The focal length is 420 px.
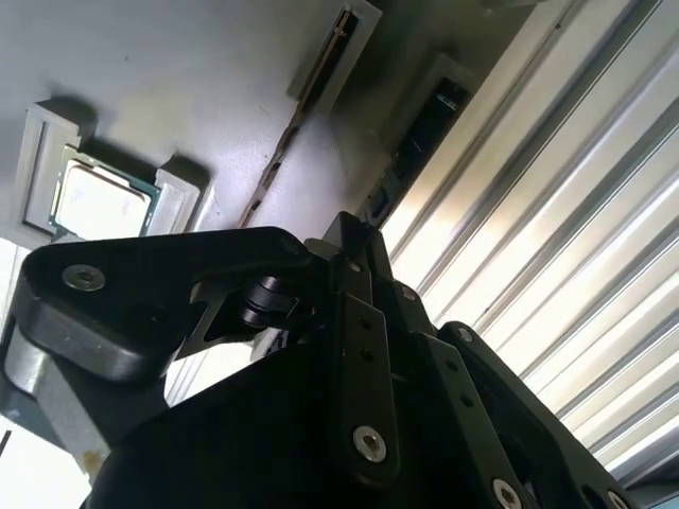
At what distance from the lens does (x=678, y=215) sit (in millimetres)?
178

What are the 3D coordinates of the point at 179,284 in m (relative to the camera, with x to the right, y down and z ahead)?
(-0.031, 0.006, 0.082)

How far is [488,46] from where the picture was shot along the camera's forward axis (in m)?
0.15

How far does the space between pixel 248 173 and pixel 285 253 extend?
71mm

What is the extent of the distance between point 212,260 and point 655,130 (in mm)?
173

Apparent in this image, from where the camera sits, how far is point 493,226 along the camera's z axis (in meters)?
0.18

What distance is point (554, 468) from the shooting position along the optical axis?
3.15 inches

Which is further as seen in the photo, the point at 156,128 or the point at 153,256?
the point at 156,128

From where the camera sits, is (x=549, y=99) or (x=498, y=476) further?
(x=549, y=99)

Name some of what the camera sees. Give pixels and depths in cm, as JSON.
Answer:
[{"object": "ram", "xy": [284, 159], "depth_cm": 16.5}]

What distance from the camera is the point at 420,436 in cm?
7.7

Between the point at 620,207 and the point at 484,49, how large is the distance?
0.301 feet

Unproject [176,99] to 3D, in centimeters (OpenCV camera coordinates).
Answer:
(-6.0, -5.7, 15.5)

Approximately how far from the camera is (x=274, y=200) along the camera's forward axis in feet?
0.57

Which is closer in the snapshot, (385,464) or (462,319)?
(385,464)

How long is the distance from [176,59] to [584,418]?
0.27 m

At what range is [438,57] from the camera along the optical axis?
0.484ft

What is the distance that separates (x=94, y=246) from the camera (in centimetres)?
8.1
